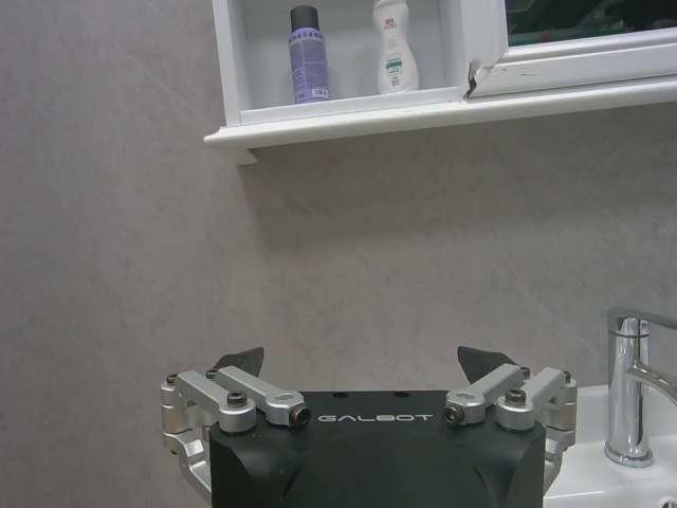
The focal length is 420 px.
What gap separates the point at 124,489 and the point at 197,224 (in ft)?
1.382

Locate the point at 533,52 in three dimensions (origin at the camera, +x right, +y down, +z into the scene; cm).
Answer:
(21.7, -23.2, 46.2)

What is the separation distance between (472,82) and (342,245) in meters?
0.264

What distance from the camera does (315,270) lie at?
59.8cm

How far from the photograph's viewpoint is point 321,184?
59.0cm

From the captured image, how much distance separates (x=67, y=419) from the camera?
2.051 ft

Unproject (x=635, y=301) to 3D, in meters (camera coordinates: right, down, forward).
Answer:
(0.419, 0.058, 0.585)

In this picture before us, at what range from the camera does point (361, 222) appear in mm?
592

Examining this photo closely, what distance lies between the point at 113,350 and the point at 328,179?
1.334 feet

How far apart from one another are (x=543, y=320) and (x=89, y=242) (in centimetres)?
66.7

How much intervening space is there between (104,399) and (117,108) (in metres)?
0.429

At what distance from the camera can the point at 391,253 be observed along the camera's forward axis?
59.4cm

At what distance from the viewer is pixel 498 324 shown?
596 mm

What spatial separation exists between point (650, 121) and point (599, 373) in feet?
1.187

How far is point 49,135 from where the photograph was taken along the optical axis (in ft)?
1.951

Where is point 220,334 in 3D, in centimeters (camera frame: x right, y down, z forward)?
(-17.4, 11.0, 61.0)

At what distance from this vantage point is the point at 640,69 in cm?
45.8

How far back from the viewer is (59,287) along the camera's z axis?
0.611 meters
